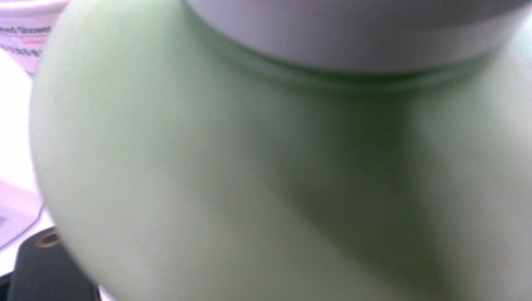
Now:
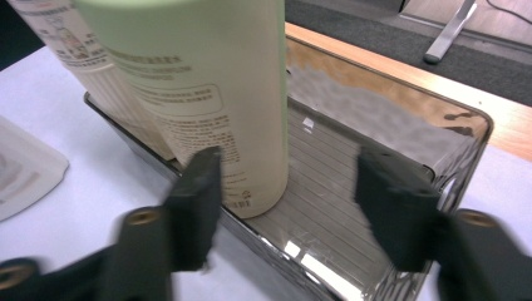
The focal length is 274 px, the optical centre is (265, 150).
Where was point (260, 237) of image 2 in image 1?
out of view
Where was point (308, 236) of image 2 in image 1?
out of view
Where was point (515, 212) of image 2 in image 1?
out of view
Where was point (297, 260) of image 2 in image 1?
out of view
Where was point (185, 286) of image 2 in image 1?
out of view
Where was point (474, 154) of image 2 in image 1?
out of view
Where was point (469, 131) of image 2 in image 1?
out of view
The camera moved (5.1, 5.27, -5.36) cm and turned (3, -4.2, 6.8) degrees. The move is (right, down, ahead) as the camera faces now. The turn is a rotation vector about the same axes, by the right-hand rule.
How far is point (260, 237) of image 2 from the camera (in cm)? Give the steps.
Same point in image 1: out of view, so can't triangulate
Depth by eye ~ 14.5 cm
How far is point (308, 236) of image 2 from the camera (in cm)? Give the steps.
Same point in image 1: out of view, so can't triangulate
Depth by eye ~ 21.7 cm
